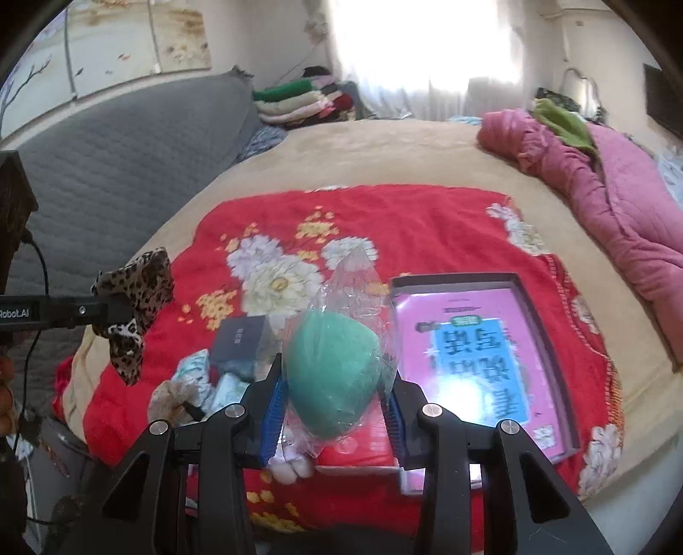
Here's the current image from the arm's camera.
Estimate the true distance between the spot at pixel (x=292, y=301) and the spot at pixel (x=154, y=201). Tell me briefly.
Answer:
Best guess: 759 millimeters.
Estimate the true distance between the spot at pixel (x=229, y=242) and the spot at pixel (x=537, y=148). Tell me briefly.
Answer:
Best guess: 1065 millimeters.
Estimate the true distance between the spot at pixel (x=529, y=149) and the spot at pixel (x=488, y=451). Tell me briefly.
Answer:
Best guess: 1054 millimeters.
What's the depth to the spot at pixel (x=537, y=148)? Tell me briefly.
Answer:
About 633 millimeters from the camera.
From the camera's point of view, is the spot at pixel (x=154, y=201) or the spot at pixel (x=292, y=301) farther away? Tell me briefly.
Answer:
The spot at pixel (x=154, y=201) is more distant.
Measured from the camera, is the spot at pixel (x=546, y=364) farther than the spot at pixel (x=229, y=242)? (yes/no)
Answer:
no
